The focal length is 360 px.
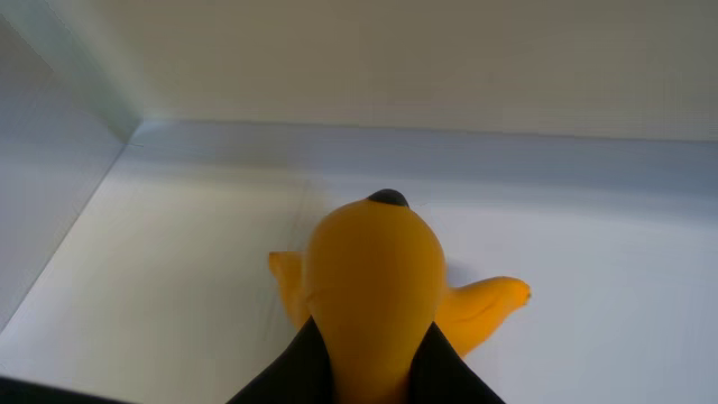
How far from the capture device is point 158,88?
0.909ft

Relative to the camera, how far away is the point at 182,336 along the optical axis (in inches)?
8.01

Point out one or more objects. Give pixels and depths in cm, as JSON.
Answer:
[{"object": "orange plush toy", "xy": [376, 293], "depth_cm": 8.7}]

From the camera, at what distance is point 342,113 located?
0.269 meters

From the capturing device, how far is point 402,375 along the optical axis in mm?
78

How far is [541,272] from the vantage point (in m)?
0.200

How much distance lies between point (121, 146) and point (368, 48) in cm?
21.4

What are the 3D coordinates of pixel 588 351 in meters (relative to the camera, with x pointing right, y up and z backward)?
(0.115, -0.073, -0.175)

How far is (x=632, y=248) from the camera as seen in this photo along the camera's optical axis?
0.201m

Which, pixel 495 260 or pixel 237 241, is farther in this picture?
pixel 237 241

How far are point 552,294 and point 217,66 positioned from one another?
0.832 ft

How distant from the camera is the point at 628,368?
170 mm

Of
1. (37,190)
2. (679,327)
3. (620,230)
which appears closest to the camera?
(679,327)

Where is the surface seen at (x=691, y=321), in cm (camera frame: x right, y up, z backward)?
(16.7, -5.9, -17.7)

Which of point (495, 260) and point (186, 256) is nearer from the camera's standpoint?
point (495, 260)

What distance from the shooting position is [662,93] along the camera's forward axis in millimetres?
210

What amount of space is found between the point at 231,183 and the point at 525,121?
0.209 meters

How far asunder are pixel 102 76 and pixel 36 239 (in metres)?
0.121
